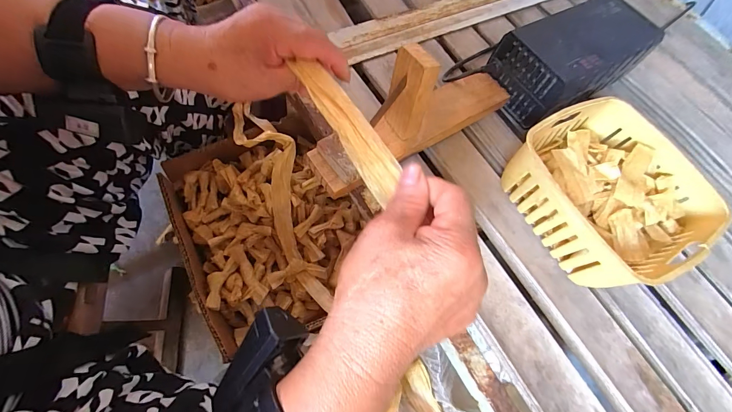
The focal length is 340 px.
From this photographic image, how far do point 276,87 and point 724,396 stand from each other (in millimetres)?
533

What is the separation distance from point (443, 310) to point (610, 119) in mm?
394

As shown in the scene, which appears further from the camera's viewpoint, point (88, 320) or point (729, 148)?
point (729, 148)

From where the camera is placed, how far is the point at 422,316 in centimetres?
16.9

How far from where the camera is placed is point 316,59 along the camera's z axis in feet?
0.880

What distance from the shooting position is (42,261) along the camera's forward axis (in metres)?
0.338

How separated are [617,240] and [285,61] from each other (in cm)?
37.0

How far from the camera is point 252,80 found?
25.7 centimetres

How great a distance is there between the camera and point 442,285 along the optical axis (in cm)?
16.7

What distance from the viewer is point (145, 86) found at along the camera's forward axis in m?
0.278

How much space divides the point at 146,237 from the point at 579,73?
2.562 ft

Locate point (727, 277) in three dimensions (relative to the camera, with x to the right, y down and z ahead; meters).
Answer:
(0.429, 0.084, 0.414)

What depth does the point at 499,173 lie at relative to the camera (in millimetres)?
428

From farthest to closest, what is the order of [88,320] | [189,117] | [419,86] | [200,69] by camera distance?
[189,117] → [88,320] → [419,86] → [200,69]

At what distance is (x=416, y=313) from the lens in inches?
6.60

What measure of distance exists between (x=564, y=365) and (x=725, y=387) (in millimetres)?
185

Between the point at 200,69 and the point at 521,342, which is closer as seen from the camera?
the point at 200,69

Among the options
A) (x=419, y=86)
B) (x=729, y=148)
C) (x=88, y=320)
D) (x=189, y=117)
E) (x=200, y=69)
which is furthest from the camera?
(x=729, y=148)

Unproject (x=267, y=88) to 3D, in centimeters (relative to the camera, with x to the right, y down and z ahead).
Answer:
(-7.7, -9.2, 26.4)

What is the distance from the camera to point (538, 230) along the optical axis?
1.278 ft

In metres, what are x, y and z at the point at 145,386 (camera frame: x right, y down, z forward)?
(-0.207, 0.169, 0.318)

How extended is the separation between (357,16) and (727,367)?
638 millimetres

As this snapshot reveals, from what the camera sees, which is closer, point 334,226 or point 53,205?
point 53,205
